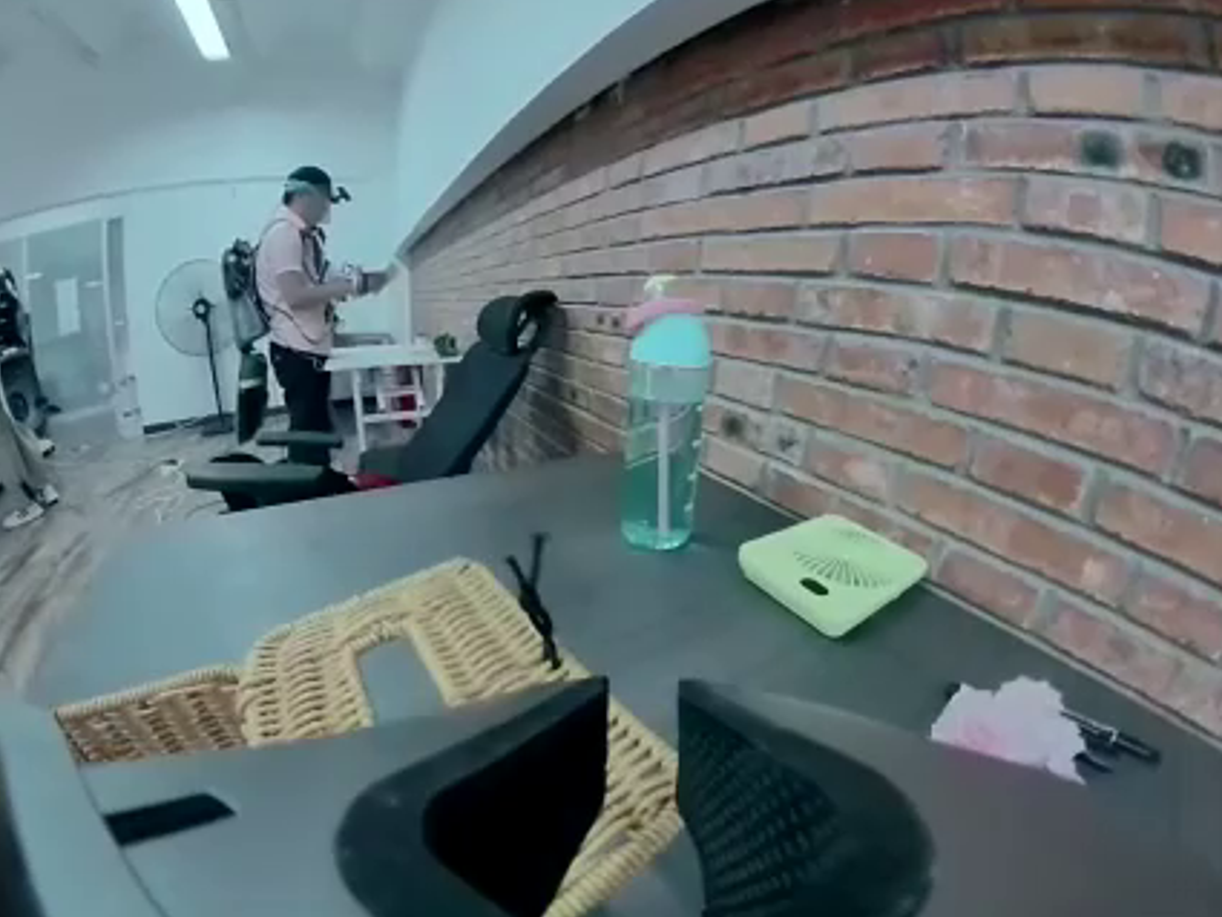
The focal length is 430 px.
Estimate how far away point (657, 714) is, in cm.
26.8
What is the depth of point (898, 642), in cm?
33.7
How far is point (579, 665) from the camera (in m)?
0.303
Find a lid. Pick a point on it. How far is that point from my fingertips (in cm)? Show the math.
Where the fingertips would meet: at (624, 679), depth ≈ 10.7 cm
Lid: at (671, 329), depth ≈ 38.2 cm
Forward = object depth - fingertip depth = 38.2 - 10.7 = 27.5 cm
Right of the fingertips ≈ 2.5 cm
Down from the fingertips ≈ -18.5 cm
Total distance = √(forward² + right² + down²) = √(27.5² + 2.5² + (-18.5)²) = 33.2 cm
